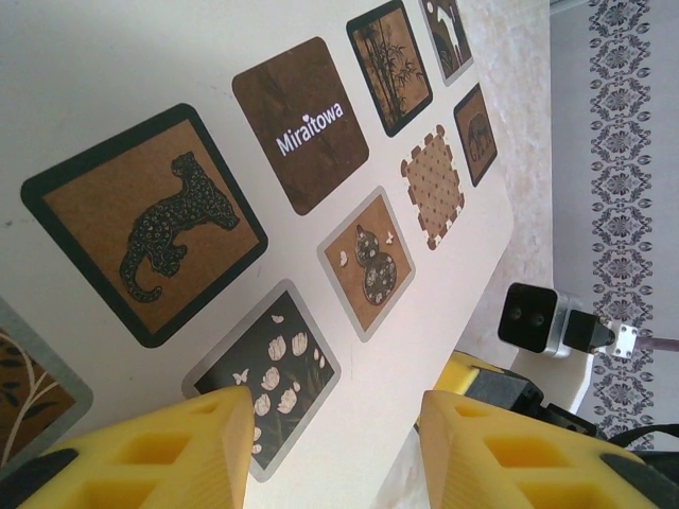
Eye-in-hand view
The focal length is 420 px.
Figure out whether point (21, 119) or point (184, 221) is nearer the camera.

point (21, 119)

Looking at this photo, what's the depth of point (646, 253)? Measure in centimeters. No need to be exact.

roughly 56 centimetres

How far back from the lens is point (397, 245)? Measure in centimeters. No need to be exact.

roughly 15 centimetres

Is point (52, 384) located more distant from the camera compared to point (385, 308)?

no

How far off is point (364, 230) from whoever took this picture? Measure in centimeters. No need to be exact.

roughly 13 centimetres

Estimate the distance that separates point (397, 245) and point (364, 230). Measure in centimeters. No need to be exact.

roughly 2 centimetres

Using depth, how far is point (646, 253) from point (52, 384)? Measure in centimeters. No need to be exact.

roughly 69 centimetres

